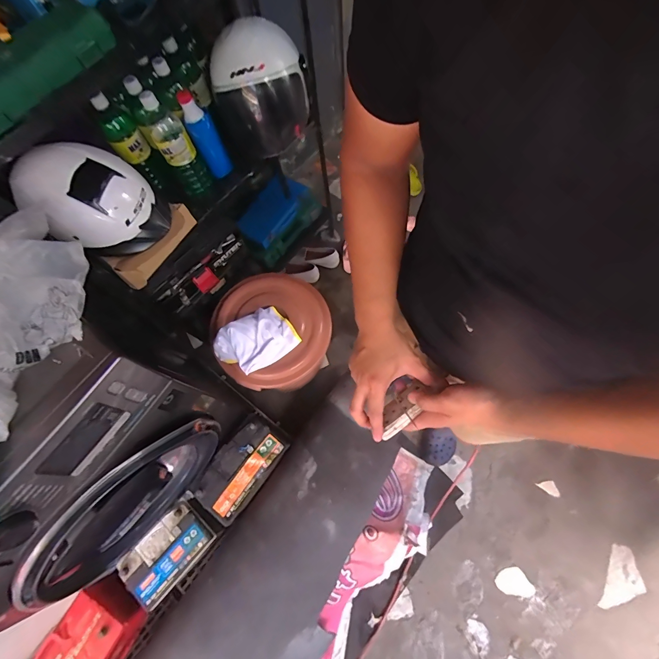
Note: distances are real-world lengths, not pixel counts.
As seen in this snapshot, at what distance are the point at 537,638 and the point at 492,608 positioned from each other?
0.15 meters

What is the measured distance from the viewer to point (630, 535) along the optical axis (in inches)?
44.95

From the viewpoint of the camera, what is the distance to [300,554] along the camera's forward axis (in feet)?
3.05

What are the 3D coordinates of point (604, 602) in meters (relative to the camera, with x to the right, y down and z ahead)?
(0.901, 0.895, 1.098)

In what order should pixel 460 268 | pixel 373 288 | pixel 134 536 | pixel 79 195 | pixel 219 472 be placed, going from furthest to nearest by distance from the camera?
pixel 219 472, pixel 134 536, pixel 79 195, pixel 373 288, pixel 460 268

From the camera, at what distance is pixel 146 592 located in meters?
0.96

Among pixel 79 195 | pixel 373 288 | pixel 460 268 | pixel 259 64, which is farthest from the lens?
pixel 259 64

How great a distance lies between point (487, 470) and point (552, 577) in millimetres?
369

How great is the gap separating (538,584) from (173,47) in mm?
1866

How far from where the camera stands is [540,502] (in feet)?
3.93

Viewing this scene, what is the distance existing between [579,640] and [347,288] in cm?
143.5

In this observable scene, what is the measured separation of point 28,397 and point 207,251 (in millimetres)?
615

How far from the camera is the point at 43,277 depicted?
19.65 inches

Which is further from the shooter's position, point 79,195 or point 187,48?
point 187,48

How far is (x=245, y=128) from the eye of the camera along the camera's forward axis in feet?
2.97

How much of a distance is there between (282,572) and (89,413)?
702 millimetres

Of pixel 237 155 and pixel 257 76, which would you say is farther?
pixel 237 155

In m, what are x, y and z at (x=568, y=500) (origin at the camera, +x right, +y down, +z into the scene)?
(0.846, 0.605, 1.184)

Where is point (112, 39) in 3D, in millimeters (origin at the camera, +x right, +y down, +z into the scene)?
(-338, -452, 521)

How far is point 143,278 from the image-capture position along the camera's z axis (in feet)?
2.61

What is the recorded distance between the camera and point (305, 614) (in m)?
0.95

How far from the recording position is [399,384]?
0.54 m
